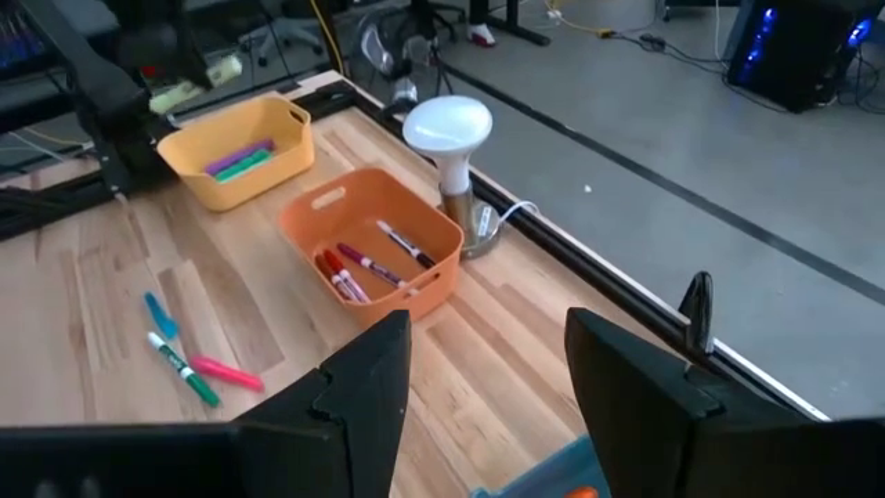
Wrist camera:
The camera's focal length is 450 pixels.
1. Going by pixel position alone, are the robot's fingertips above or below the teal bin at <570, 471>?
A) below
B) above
B)
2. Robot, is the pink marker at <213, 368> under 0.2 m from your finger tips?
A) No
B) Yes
A)
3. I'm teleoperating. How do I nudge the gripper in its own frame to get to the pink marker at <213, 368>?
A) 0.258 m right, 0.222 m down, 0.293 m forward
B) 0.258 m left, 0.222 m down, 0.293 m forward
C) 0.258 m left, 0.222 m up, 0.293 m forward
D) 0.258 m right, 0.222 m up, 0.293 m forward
B)
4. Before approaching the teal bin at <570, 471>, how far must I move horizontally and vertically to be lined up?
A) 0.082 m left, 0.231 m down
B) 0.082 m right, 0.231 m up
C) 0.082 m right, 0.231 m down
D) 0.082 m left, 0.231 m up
C)
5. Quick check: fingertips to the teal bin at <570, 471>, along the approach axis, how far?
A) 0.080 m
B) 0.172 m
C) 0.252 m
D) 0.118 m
B)
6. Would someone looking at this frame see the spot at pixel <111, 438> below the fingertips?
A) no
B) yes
B)
